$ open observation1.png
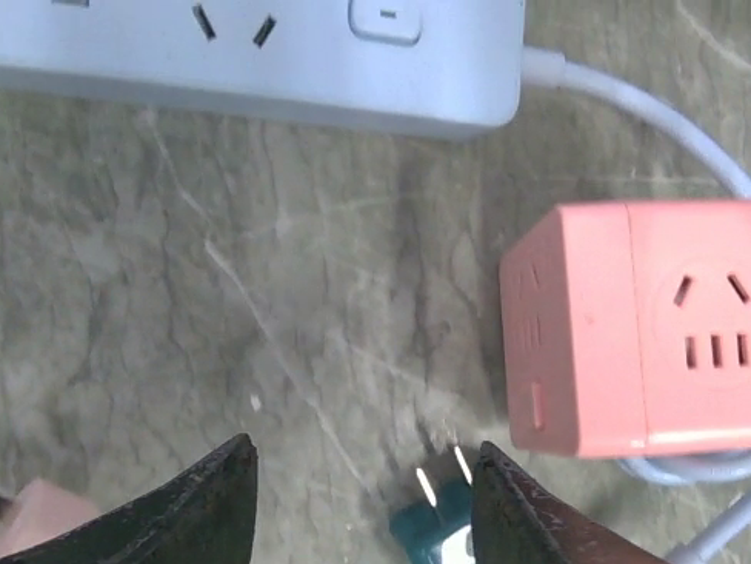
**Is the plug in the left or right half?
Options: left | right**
right

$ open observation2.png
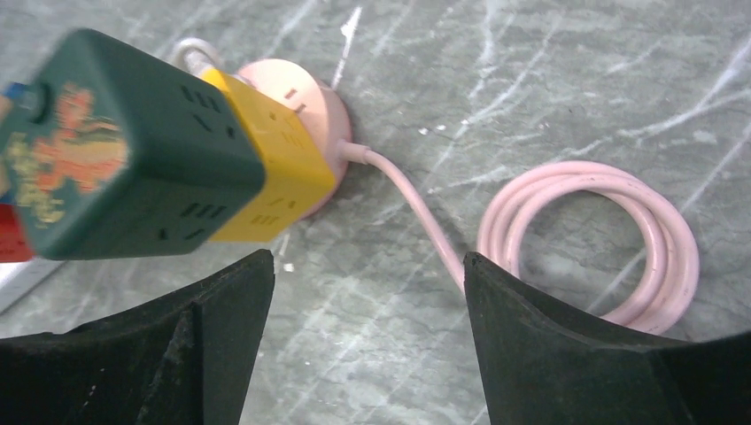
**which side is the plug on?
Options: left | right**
left

